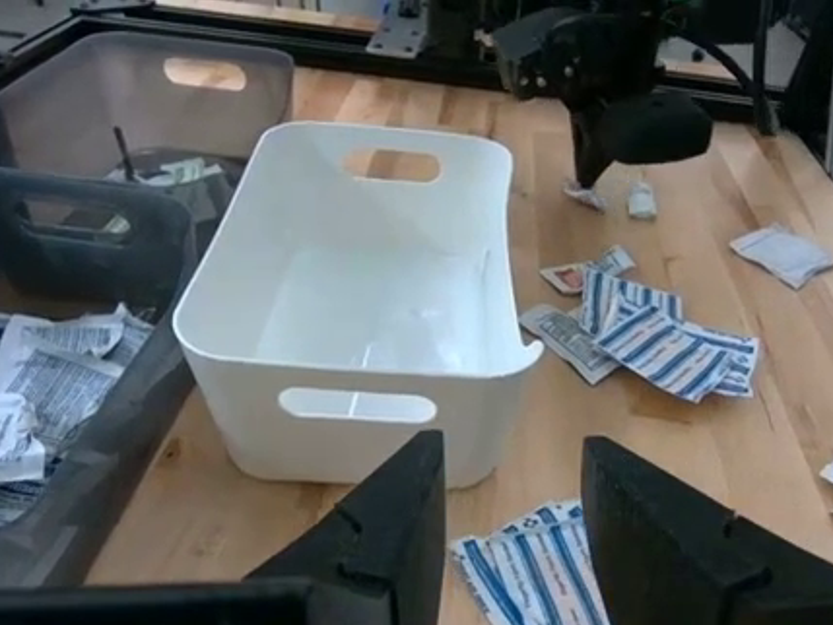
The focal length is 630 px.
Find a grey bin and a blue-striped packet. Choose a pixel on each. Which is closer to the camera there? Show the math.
Grey bin: at (12, 266), depth ~ 32.1 cm
Blue-striped packet: at (645, 342), depth ~ 35.5 cm
Compare the depths: 32.1 < 35.5
Answer: grey bin
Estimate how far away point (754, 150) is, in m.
0.594
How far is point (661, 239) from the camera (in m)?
0.459
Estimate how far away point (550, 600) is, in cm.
24.7
